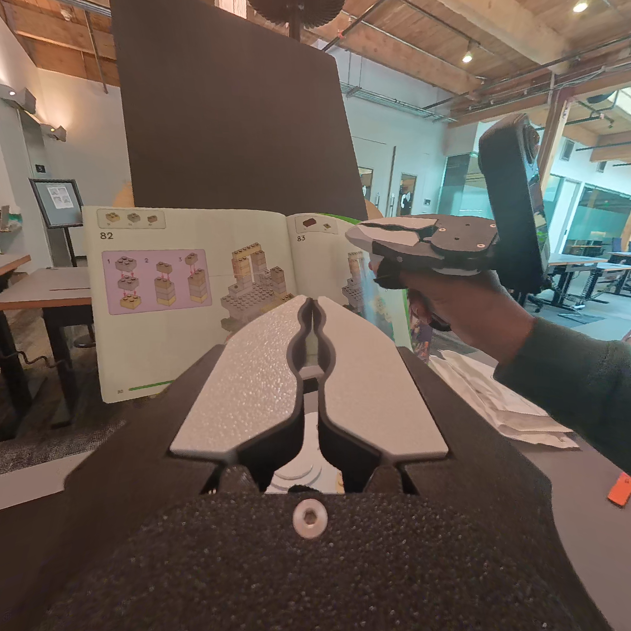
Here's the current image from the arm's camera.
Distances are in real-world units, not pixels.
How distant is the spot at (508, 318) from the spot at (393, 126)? Around 5.871 m.
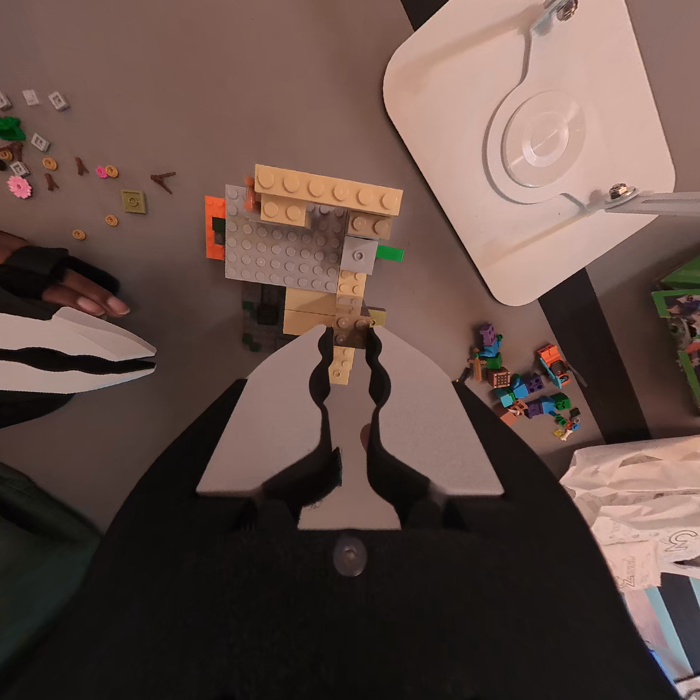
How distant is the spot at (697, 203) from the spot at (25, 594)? Around 0.615 m.
